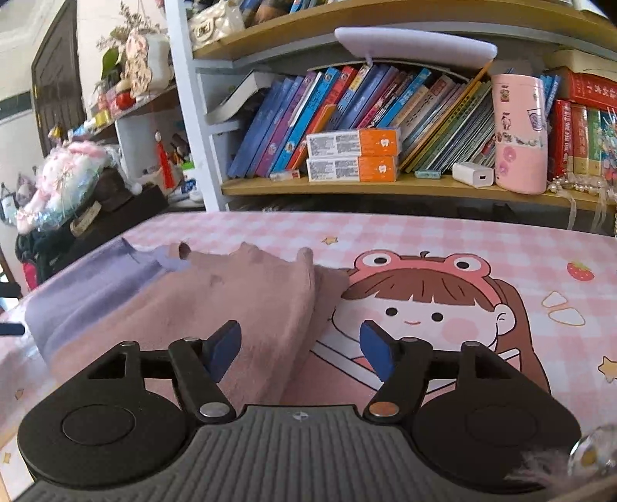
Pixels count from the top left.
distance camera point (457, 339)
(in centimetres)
17.8 cm
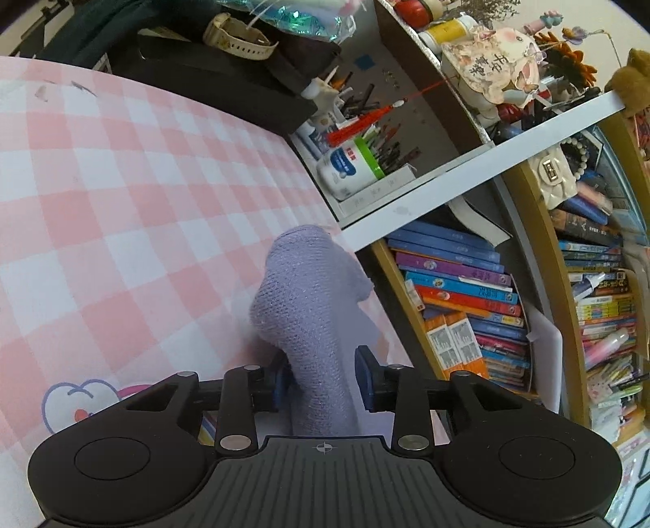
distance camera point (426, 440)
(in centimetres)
6.1 cm
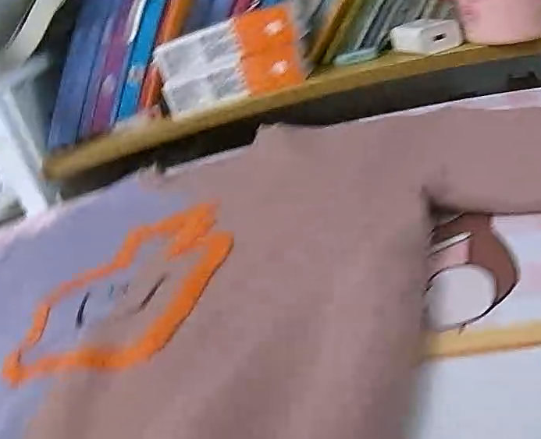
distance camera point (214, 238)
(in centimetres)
37.6 cm
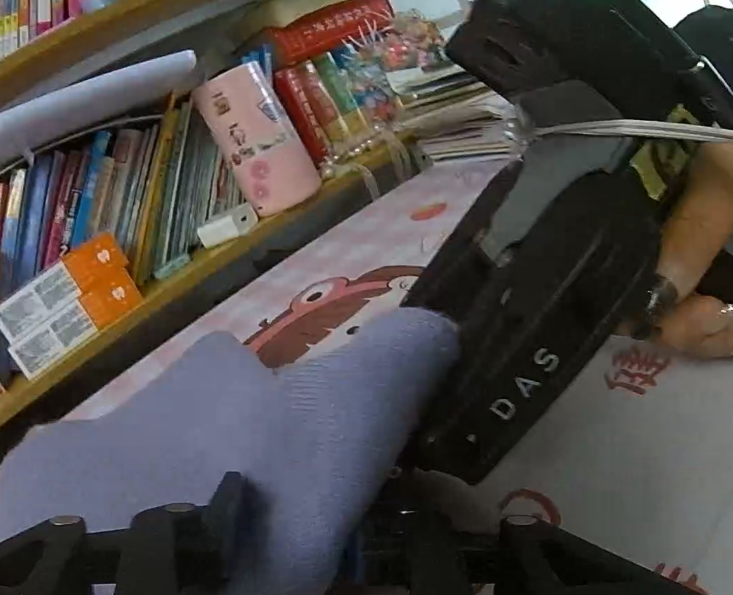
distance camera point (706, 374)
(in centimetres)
18.8 cm
